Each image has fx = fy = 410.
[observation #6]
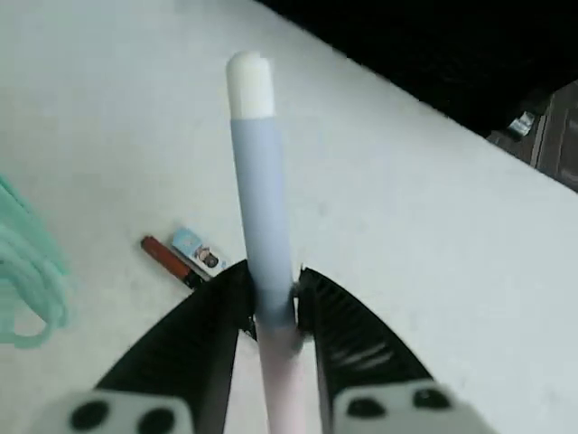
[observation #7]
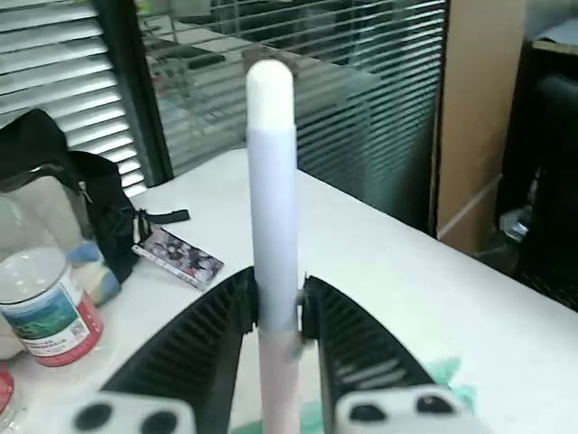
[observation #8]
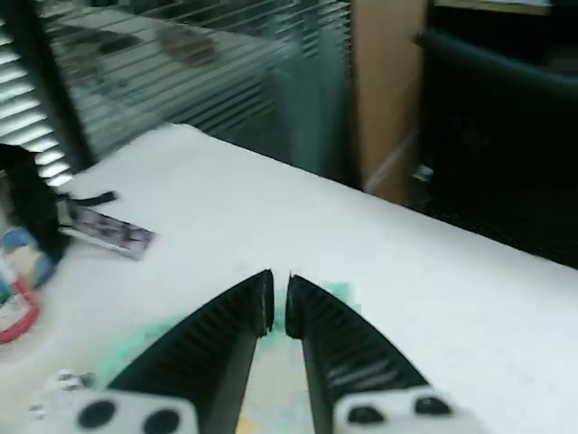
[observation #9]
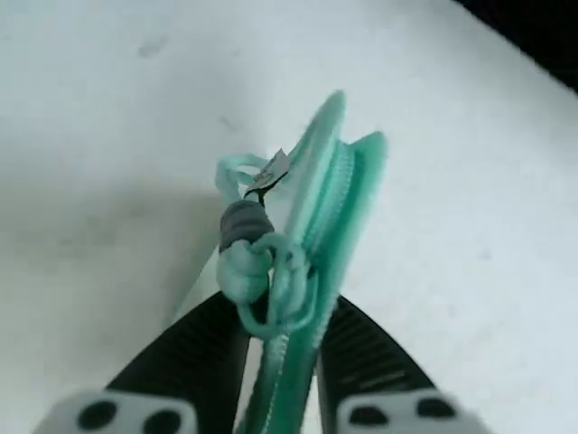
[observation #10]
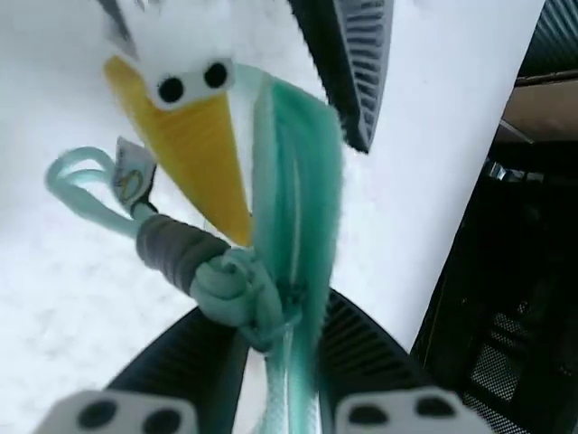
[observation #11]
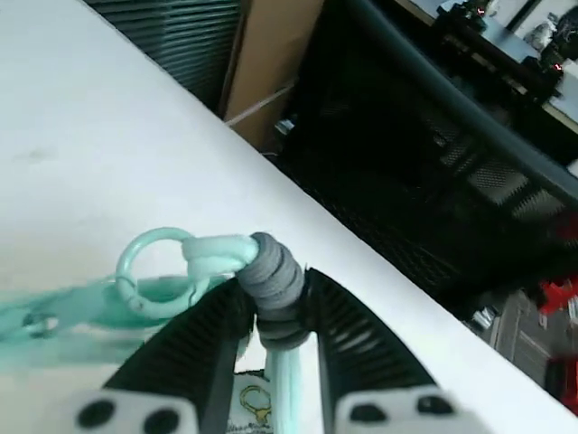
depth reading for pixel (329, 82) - 0.539 m
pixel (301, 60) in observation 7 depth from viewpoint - 0.789 m
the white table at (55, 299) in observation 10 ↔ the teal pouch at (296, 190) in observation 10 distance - 0.235 m
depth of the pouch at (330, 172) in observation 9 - 0.116 m
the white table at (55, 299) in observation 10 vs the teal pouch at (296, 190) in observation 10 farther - The white table
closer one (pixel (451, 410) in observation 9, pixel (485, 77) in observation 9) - Pixel (451, 410) in observation 9
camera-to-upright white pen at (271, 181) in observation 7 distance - 0.123 m
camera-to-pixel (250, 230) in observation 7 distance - 0.561 m
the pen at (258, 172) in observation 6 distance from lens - 0.121 m
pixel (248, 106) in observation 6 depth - 0.116 m
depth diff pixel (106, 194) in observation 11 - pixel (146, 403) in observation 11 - 0.287 m
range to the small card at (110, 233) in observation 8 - 0.520 m
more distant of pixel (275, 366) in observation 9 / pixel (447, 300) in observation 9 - Pixel (447, 300) in observation 9
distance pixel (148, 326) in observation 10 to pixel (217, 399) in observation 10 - 0.255 m
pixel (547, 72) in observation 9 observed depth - 0.366 m
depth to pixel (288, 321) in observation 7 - 0.137 m
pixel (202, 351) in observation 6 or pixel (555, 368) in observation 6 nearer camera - Pixel (202, 351) in observation 6
